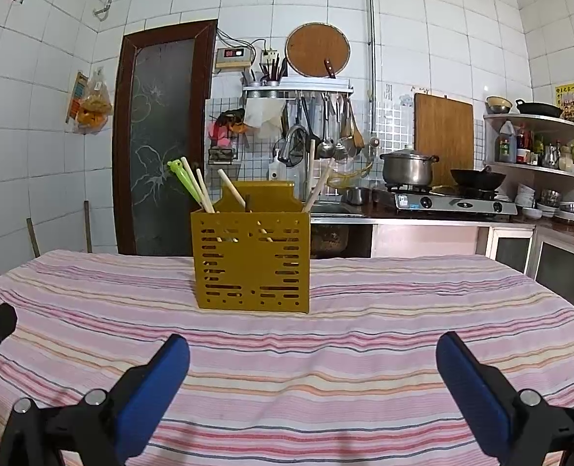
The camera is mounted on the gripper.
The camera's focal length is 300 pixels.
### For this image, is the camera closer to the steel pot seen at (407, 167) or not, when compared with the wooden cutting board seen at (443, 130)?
Yes

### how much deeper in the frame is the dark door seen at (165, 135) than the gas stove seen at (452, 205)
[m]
0.44

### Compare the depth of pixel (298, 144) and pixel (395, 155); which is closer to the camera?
pixel (395, 155)

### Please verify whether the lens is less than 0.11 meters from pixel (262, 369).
No

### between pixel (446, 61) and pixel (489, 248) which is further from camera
pixel (446, 61)

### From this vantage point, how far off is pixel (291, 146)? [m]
1.55

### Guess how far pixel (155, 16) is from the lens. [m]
1.46

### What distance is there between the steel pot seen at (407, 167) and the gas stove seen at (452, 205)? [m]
0.27

